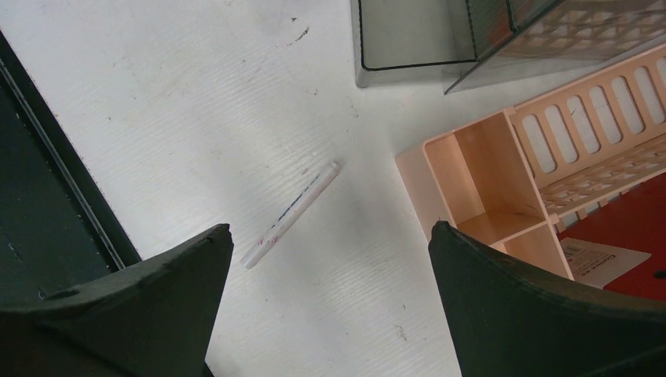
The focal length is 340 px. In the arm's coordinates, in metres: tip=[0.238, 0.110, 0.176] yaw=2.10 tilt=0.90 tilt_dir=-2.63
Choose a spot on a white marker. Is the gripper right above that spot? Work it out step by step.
White marker: at (327, 174)
Where the gripper would land: (327, 215)
Error right in the picture ≈ -0.001 m
Error up in the picture ≈ 0.036 m
Picture right, in the arm's axes = (cos(yaw), sin(yaw)) = (cos(2.10), sin(2.10)) = (-0.505, 0.863)
Picture up, in the arm's axes = (-sin(yaw), cos(yaw)) = (-0.863, -0.505)
Move = error right × picture right + error up × picture up = -0.001 × (-0.505, 0.863) + 0.036 × (-0.863, -0.505) = (-0.031, -0.019) m
New position = tip + move = (0.238, 0.110) + (-0.031, -0.019) = (0.207, 0.091) m
Distance to move = √((-0.031)² + (-0.019)²) = 0.036 m
Lined up (within 0.02 m)? 0.036 ≥ 0.02, so no
